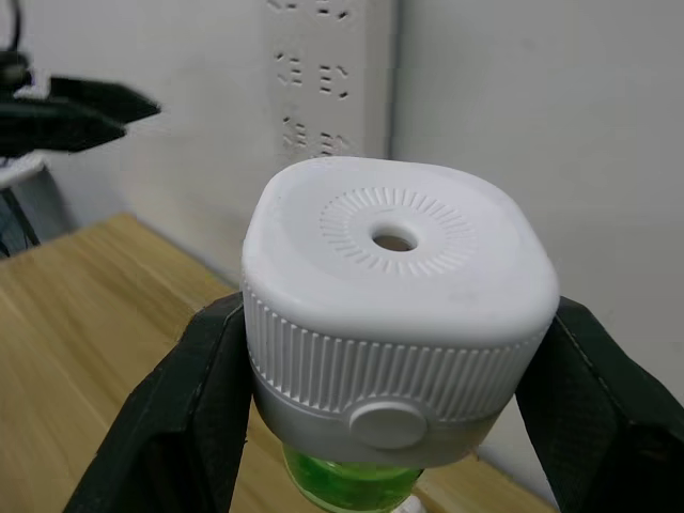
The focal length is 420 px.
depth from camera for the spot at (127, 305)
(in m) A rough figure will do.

Approx. 0.51 m.

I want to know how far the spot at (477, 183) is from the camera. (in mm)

Approx. 97 mm.

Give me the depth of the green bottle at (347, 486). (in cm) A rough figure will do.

Approx. 9 cm.

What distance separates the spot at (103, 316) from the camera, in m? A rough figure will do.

Approx. 0.49 m.

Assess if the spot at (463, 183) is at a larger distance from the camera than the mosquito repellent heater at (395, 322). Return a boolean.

True

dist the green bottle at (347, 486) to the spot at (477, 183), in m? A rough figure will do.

Approx. 0.07 m.

